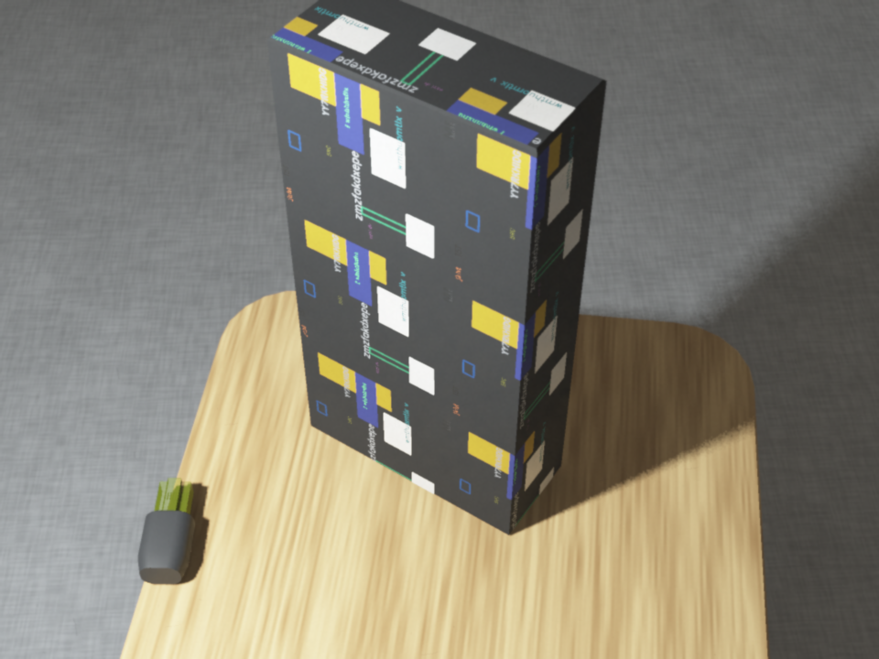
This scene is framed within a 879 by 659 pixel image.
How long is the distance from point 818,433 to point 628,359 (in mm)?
281

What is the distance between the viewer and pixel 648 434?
1.667 ft

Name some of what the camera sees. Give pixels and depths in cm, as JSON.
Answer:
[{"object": "plug", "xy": [168, 534], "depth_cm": 46.1}]

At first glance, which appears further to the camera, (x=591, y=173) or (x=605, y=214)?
(x=605, y=214)

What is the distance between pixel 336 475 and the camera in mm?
495

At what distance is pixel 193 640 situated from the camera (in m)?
0.448

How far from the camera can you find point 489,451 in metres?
0.448

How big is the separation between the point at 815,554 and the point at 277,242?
0.399m

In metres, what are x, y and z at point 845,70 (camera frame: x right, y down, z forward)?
(0.314, -0.200, 1.009)

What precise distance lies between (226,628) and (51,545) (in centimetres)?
30.0

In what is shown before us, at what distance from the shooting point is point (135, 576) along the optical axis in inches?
27.66

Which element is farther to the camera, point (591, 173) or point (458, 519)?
point (458, 519)

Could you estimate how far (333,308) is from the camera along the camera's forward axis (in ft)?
1.467

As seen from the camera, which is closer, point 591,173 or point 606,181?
point 591,173

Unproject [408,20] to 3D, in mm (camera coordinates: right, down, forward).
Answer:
(-9, -91, 383)

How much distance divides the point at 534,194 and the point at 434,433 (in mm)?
132

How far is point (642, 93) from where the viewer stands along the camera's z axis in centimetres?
98.9

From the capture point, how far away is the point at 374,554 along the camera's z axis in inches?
18.54
